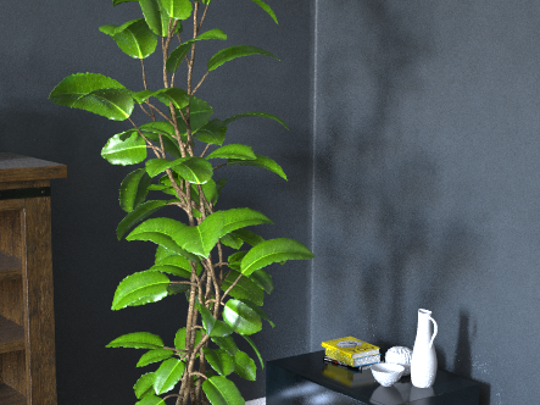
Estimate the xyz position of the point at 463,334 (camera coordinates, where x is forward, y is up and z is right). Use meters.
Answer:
(3.88, -0.48, 0.70)

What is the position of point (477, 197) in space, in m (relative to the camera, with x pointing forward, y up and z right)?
(3.78, 0.02, 0.73)

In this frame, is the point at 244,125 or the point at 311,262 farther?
the point at 311,262

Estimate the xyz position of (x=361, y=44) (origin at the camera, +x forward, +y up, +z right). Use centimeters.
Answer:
(423, 61, 36)

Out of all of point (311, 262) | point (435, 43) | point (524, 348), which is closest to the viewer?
point (524, 348)

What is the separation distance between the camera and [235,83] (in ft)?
14.0

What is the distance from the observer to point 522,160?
360cm

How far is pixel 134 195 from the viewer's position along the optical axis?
3.51 m

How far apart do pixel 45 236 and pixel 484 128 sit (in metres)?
1.52

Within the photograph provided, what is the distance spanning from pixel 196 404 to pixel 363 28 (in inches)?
65.7

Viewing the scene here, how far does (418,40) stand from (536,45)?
1.83ft

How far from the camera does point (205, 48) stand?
13.7 feet

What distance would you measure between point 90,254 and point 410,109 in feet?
4.26

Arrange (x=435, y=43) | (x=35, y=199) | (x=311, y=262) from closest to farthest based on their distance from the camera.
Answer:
(x=35, y=199)
(x=435, y=43)
(x=311, y=262)

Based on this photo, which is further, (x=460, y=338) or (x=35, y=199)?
(x=460, y=338)

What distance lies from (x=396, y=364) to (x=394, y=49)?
3.87ft

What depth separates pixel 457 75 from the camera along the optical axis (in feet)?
12.5

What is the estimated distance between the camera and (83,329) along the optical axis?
13.1ft

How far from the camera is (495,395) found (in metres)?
3.77

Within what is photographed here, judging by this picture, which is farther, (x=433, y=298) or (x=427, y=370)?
(x=433, y=298)

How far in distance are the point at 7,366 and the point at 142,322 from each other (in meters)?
0.59

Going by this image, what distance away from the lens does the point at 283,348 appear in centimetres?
456

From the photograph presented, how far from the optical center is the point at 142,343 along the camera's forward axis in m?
3.16
